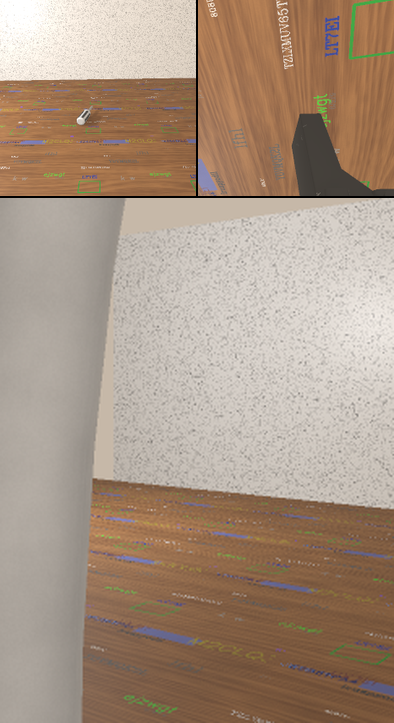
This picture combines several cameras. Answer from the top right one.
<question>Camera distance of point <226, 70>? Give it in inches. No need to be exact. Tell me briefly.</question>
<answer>Seen from the camera, point <226, 70> lies at a depth of 7in.</answer>
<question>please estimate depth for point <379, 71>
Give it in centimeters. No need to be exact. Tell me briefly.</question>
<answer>The camera sees point <379, 71> at a depth of 19cm.</answer>
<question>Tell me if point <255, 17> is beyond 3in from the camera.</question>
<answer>yes</answer>
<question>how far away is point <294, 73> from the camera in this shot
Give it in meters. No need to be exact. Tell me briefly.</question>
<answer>Point <294, 73> appears at a camera distance of 0.19m.</answer>
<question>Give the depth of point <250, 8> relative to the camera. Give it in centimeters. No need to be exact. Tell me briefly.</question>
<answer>The range from the camera to point <250, 8> is 15cm.</answer>
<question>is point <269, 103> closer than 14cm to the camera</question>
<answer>no</answer>
